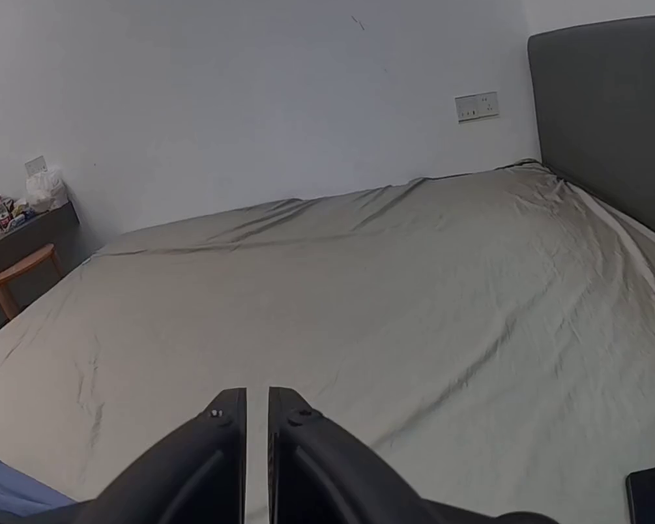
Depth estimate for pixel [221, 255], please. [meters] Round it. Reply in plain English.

The camera is separated from pixel [221, 255] by 1.2 meters.

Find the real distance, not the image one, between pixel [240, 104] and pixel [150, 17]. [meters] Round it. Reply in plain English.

The Euclidean distance from pixel [240, 104] to pixel [150, 17] measures 0.6 meters.

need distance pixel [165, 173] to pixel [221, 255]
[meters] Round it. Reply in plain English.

The distance from pixel [165, 173] to pixel [221, 255] is 0.7 meters.

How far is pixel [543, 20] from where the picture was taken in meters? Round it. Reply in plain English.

From the viewpoint of this photo, pixel [543, 20] is 1.0 meters away.

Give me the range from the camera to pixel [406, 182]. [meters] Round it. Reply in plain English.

The distance from the camera to pixel [406, 182] is 1.5 meters.

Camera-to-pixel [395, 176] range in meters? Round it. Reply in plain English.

Seen from the camera, pixel [395, 176] lies at a depth of 1.5 meters.

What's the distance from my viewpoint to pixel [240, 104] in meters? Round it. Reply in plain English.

Pixel [240, 104] has a depth from the camera of 1.4 meters.

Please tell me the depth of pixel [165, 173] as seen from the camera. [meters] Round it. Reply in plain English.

The camera is separated from pixel [165, 173] by 1.5 meters.

